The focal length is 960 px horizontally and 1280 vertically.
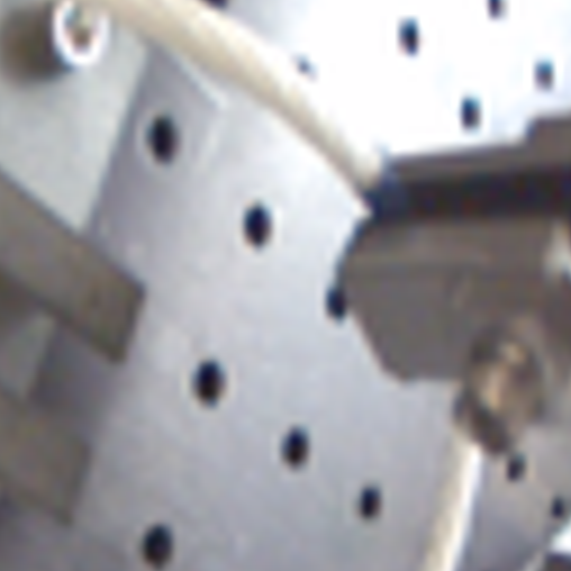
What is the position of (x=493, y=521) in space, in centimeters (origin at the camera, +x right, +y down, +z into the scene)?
(5.3, 4.4, 23.4)

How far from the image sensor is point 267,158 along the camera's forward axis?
0.181m

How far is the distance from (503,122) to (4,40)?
133 mm

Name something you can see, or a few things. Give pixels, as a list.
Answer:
- cable (231, 77)

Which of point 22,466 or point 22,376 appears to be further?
point 22,376

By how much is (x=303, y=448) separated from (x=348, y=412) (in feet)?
0.039

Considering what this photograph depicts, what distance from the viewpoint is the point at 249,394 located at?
0.180 metres

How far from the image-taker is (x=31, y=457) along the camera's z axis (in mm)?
119

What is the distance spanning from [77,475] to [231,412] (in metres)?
0.055

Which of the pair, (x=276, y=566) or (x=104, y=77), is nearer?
(x=104, y=77)

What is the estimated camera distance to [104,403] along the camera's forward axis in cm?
15.8

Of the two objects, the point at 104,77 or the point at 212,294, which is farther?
the point at 212,294

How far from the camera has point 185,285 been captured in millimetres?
169

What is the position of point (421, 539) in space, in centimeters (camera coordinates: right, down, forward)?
(3.2, 4.4, 21.5)

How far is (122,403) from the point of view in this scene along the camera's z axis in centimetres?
16.1

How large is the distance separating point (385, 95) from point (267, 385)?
0.180 ft

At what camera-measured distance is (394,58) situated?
204mm

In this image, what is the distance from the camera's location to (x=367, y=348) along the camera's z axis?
0.200 m
